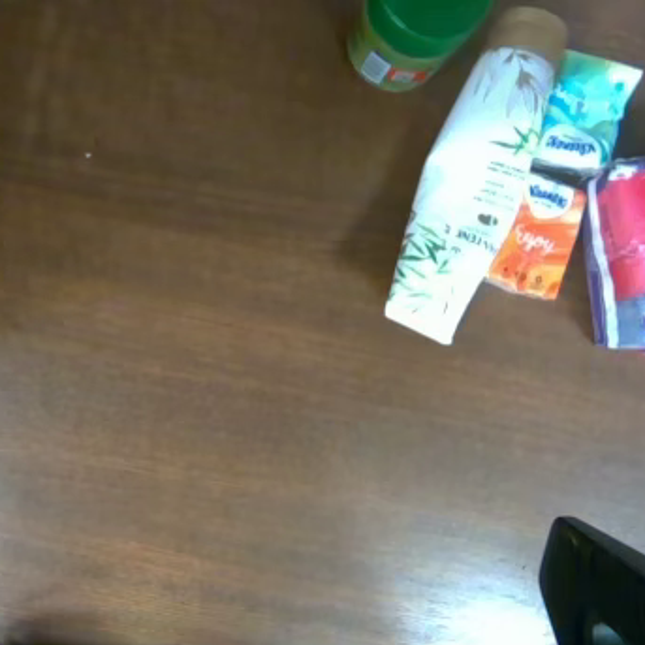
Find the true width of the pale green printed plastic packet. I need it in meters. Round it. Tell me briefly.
The pale green printed plastic packet: about 0.05 m.
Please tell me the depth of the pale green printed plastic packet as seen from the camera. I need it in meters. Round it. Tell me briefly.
Close to 0.39 m.
